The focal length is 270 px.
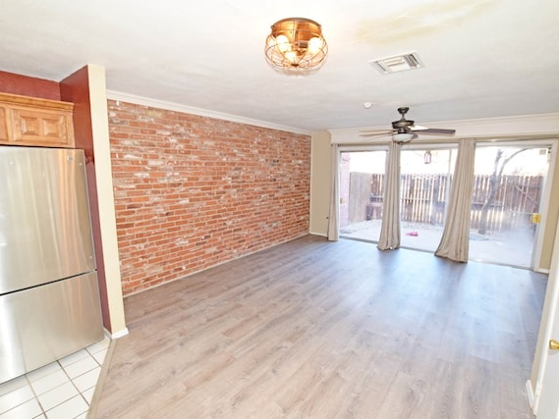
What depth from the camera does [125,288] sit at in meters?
3.29

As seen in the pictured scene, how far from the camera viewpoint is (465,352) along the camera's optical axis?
238cm

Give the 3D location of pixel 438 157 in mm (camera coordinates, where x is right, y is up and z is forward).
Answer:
(2957, 967, 5034)

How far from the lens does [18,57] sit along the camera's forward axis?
2003mm

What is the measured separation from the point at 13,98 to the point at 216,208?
255 cm

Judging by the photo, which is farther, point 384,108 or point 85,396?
point 384,108

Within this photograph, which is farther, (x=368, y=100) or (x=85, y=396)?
(x=368, y=100)

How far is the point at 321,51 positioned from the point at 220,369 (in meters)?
2.42

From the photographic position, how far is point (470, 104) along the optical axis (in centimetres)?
331

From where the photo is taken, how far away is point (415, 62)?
2.05 metres

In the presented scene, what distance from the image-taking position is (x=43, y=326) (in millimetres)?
2138

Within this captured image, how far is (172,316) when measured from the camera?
291cm

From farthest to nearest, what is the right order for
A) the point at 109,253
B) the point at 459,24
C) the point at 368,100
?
the point at 368,100, the point at 109,253, the point at 459,24

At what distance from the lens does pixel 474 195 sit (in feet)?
15.7

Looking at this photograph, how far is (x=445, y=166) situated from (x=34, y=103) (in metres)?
5.73

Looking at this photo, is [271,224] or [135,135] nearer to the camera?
[135,135]

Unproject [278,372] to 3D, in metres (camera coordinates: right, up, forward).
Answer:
(-0.01, -1.28, 2.14)

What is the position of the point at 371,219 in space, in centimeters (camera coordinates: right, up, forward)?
(212, -22, 621)

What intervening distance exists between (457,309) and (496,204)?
2.65 m

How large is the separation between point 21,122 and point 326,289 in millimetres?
3444

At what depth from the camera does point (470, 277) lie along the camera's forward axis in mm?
4015

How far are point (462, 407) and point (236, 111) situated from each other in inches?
154

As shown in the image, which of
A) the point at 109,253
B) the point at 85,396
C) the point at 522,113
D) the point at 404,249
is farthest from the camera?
the point at 404,249
